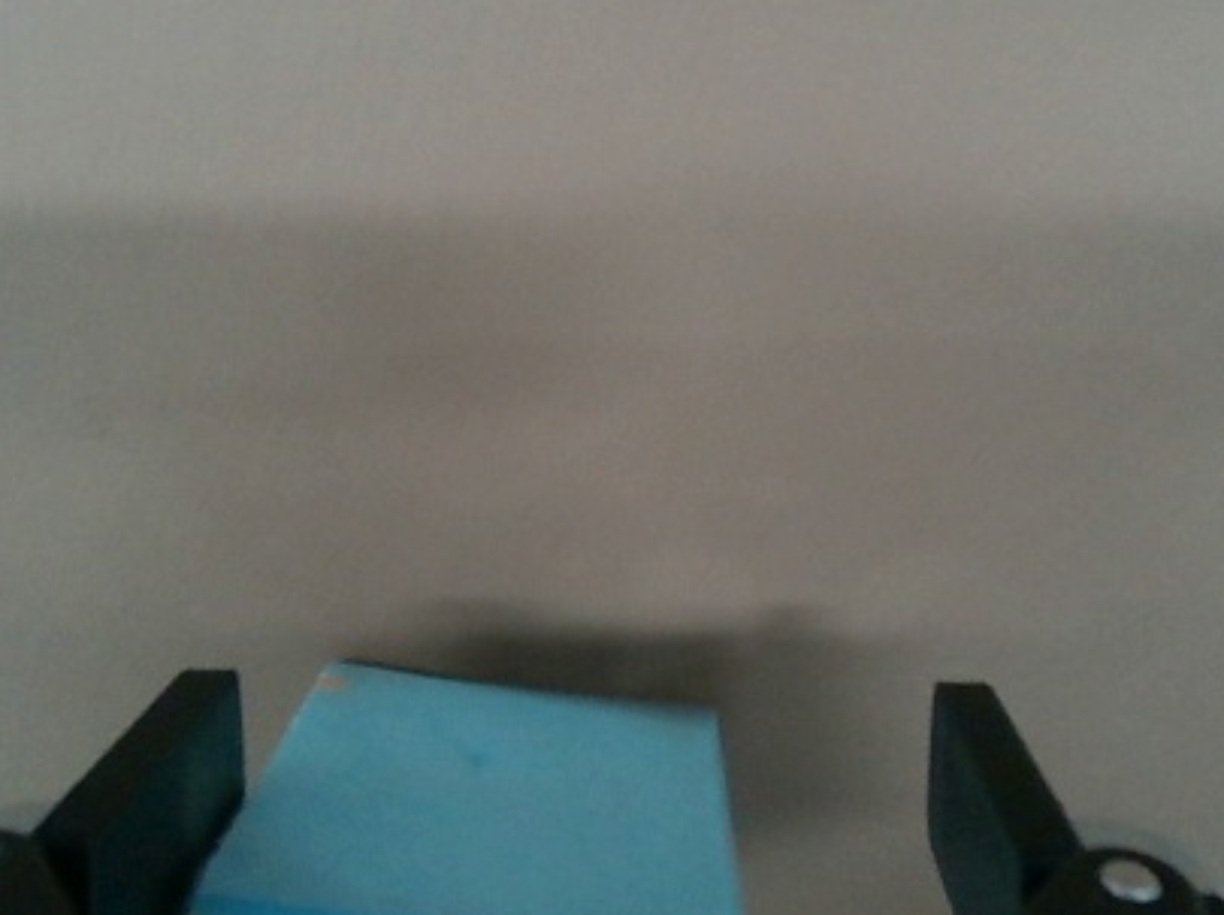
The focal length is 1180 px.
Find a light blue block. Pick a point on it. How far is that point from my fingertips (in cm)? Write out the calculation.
Where the fingertips would meet: pixel (588, 739), depth ≈ 16.4 cm
Light blue block: pixel (448, 844), depth ≈ 13.6 cm
Forward = object depth − fingertip depth = 13.6 − 16.4 = -2.8 cm
Right of the fingertips ≈ -1.5 cm
Down from the fingertips ≈ 0.2 cm
Total distance = √(forward² + right² + down²) = √((-2.8)² + (-1.5)² + 0.2²) = 3.2 cm
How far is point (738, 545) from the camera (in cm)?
18.3
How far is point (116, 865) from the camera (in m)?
0.117
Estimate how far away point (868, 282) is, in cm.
17.2
